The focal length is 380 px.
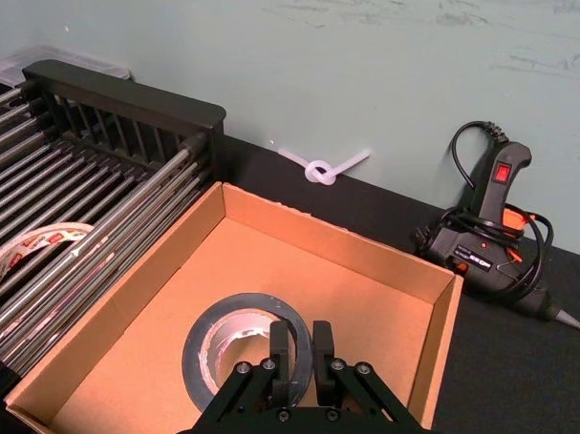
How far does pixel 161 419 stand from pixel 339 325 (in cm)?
12.8

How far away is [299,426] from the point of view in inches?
4.47

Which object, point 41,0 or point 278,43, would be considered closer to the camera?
point 278,43

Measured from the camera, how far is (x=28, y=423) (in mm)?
189

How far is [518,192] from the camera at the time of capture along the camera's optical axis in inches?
12.07

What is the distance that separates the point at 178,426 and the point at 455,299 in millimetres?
188

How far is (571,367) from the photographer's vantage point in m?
0.25

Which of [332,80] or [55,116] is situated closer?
[332,80]

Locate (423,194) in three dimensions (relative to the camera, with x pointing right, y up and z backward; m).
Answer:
(0.125, 0.021, -0.353)

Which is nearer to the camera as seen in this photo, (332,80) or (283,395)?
(283,395)

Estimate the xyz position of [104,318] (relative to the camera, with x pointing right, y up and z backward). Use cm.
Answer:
(-11.7, -6.4, -23.6)

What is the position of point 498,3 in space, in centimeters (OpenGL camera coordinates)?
(13.0, 13.3, -23.4)

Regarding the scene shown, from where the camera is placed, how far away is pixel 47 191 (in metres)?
0.35

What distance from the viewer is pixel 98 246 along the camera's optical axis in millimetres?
234

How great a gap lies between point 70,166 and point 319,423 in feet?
1.17

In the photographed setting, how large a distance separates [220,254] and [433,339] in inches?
6.72

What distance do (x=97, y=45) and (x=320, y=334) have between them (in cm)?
45.0

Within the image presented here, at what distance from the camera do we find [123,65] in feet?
1.46

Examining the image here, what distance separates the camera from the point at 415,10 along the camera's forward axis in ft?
0.85

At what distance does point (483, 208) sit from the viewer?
10.61 inches

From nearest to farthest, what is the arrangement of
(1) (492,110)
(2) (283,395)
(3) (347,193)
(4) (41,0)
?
1. (2) (283,395)
2. (1) (492,110)
3. (3) (347,193)
4. (4) (41,0)

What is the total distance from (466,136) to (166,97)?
0.25 meters

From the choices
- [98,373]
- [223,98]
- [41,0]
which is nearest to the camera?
[98,373]
